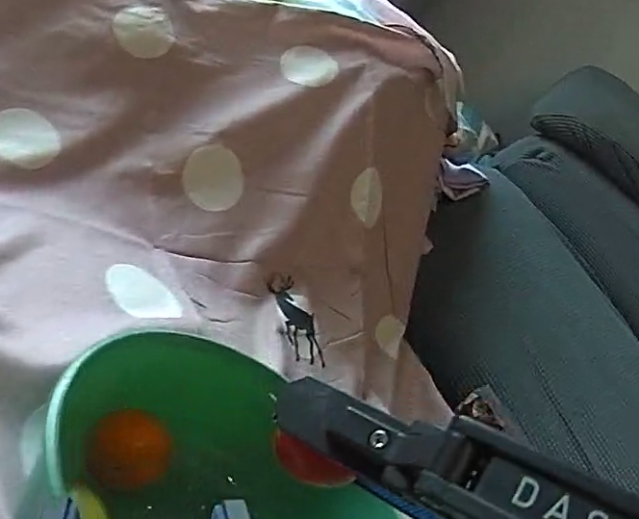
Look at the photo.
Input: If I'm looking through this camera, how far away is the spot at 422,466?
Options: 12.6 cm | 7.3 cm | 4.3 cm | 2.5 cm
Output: 12.6 cm
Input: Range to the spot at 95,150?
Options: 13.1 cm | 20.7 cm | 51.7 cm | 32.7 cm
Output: 51.7 cm
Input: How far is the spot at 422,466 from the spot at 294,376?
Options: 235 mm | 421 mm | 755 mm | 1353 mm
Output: 421 mm
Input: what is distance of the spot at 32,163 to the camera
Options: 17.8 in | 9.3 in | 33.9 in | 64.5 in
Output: 17.8 in
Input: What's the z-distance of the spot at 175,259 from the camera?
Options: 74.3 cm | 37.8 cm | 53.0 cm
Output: 53.0 cm
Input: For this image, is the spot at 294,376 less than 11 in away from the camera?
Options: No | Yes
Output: No
